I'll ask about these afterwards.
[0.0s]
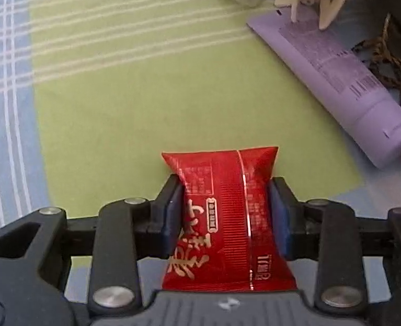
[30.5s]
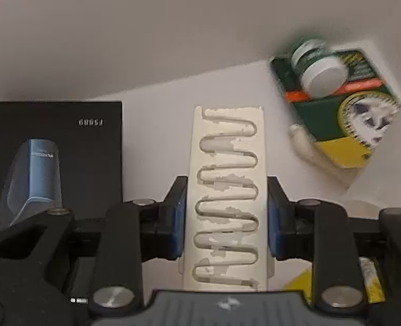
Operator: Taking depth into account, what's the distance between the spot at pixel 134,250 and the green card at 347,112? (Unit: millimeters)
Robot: 218 mm.
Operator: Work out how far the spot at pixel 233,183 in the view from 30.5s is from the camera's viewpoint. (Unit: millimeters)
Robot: 134 mm.
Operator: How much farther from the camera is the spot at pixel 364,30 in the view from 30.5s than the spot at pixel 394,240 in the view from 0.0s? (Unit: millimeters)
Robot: 200 mm.
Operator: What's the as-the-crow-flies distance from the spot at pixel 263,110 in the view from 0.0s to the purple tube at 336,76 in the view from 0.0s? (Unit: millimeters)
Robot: 42 mm.
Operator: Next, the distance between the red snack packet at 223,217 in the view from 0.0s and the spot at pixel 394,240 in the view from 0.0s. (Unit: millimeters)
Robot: 69 mm.
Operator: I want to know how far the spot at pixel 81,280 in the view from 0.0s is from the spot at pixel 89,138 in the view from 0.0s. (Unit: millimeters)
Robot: 68 mm.
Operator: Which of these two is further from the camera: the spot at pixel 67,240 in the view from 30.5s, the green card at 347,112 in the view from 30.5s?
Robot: The green card at 347,112 in the view from 30.5s.
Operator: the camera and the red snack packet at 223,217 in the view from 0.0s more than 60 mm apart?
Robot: Yes.
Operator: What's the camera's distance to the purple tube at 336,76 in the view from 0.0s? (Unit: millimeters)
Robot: 183 mm.
